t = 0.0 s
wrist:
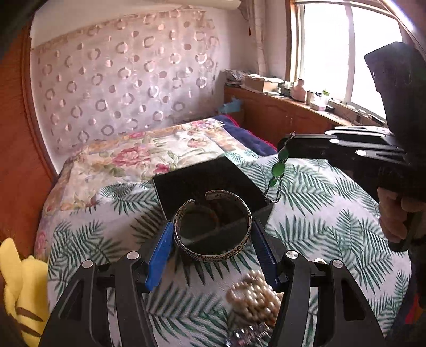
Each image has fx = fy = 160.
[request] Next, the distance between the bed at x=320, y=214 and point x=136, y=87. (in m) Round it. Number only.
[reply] 1.97
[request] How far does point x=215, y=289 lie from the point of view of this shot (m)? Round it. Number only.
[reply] 0.16
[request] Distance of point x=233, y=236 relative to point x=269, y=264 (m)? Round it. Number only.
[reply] 0.11
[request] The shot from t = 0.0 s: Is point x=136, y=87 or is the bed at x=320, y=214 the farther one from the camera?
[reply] point x=136, y=87
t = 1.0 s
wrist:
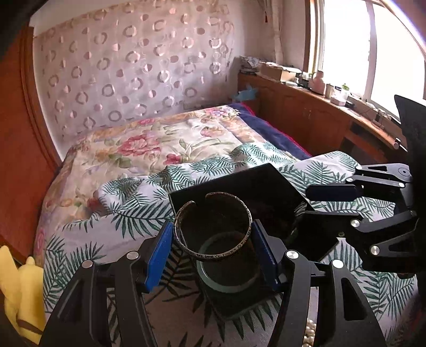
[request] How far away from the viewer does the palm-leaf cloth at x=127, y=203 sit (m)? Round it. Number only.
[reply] 0.49
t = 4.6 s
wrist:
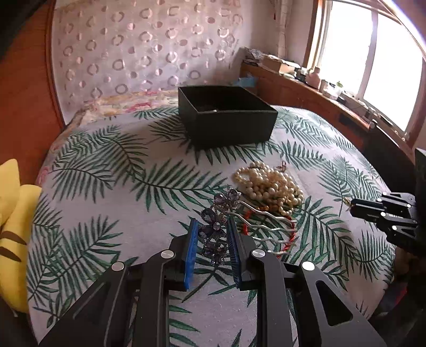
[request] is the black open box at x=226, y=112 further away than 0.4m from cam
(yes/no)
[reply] no
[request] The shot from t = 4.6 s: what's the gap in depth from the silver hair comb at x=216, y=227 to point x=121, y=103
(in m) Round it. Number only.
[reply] 0.87
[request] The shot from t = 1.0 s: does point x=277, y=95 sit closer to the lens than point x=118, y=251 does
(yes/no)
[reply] no
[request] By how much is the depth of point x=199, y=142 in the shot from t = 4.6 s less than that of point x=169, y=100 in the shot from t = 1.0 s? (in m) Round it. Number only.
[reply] 1.48
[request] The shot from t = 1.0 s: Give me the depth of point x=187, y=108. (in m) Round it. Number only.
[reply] 1.86
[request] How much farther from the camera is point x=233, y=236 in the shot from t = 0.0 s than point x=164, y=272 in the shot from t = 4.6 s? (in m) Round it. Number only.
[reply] 0.12
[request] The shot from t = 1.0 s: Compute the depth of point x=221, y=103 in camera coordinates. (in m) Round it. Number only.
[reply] 1.94
